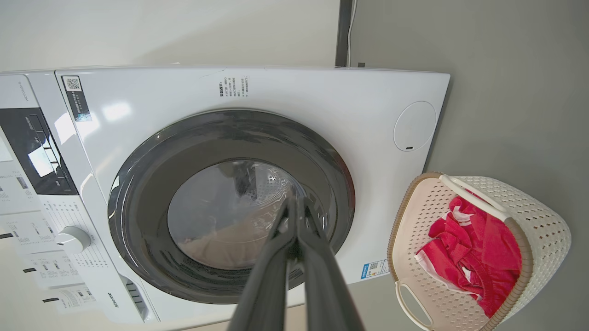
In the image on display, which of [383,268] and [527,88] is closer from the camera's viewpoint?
[527,88]

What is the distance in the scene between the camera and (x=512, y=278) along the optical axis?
337 mm

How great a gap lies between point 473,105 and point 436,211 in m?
0.199

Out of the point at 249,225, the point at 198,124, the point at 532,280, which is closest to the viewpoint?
the point at 532,280

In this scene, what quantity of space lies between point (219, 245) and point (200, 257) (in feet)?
0.151

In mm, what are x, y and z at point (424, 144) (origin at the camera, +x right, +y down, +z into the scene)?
(268, -86, 470)

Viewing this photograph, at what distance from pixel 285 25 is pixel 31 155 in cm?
61.1

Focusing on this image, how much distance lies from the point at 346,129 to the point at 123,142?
0.364 metres

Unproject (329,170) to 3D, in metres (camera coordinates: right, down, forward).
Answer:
(0.067, -0.030, 0.428)

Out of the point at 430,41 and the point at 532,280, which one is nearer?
the point at 532,280

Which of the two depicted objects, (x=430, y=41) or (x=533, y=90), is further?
(x=430, y=41)

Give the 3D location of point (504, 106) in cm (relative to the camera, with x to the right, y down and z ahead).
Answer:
(31.9, -12.1, 33.7)

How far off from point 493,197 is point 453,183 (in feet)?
0.156

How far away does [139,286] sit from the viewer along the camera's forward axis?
50.5 cm

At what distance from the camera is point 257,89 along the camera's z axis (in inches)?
14.03

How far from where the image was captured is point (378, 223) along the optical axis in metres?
0.558

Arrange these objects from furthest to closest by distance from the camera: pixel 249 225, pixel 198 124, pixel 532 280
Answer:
pixel 249 225 > pixel 198 124 > pixel 532 280

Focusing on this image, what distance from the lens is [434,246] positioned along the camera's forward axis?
455mm

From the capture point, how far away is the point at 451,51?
0.410 metres

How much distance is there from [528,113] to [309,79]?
31.2 centimetres

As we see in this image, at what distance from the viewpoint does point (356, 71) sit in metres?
0.367

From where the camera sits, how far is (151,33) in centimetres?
55.5

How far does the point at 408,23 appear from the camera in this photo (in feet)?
1.655
